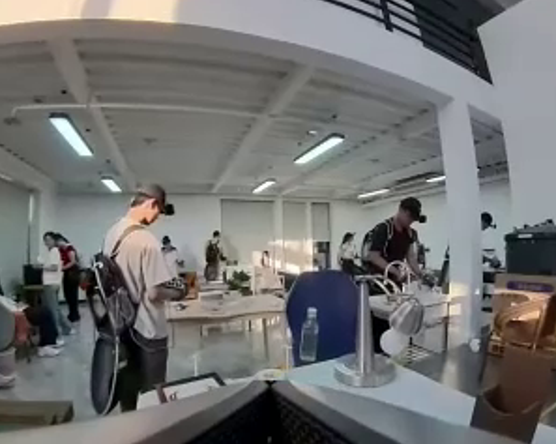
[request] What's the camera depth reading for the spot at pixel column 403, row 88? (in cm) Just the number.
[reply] 227
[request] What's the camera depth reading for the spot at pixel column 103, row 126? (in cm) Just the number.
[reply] 306
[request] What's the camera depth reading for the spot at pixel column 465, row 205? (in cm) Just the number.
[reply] 227
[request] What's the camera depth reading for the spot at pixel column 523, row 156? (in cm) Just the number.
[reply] 237
